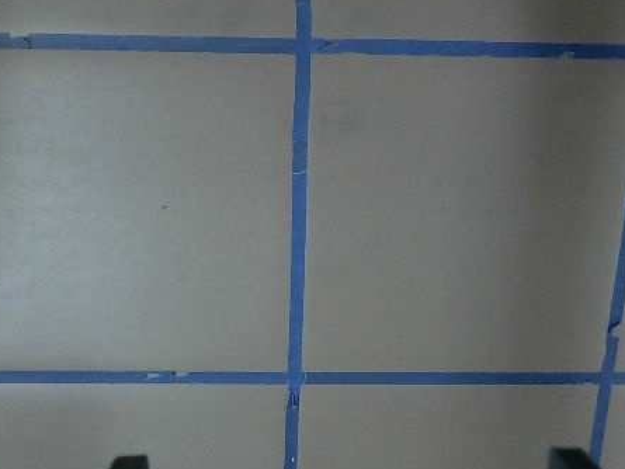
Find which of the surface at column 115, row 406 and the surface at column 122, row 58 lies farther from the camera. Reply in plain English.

The surface at column 115, row 406, by depth.

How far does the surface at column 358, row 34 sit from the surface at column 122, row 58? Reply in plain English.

15.5 cm

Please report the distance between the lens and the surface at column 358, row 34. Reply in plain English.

I'd say 42.4 cm.

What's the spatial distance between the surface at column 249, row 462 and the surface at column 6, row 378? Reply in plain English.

I get 19.2 cm.

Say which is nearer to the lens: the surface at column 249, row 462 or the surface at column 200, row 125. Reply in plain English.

The surface at column 200, row 125 is closer.

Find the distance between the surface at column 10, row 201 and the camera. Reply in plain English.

Looks like 44.2 cm.

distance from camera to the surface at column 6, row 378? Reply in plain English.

Looks like 47.5 cm.

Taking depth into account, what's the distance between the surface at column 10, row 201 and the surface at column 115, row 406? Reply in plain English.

I'd say 16.8 cm.

